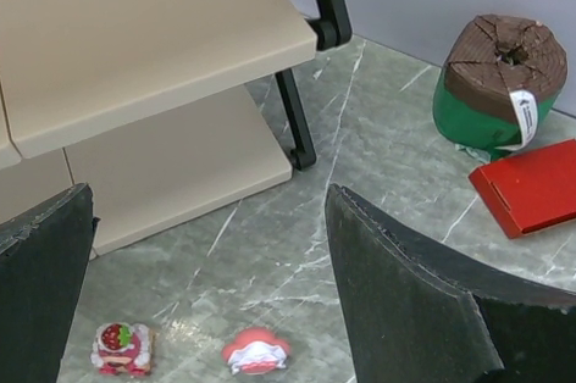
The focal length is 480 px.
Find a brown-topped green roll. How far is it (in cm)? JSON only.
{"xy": [502, 54], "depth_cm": 51.6}
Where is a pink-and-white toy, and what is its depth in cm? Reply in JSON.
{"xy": [258, 351], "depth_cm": 40.5}
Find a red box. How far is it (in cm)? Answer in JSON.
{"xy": [540, 188], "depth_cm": 51.3}
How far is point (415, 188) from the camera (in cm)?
54.6
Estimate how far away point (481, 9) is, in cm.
55.5
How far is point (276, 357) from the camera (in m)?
0.408
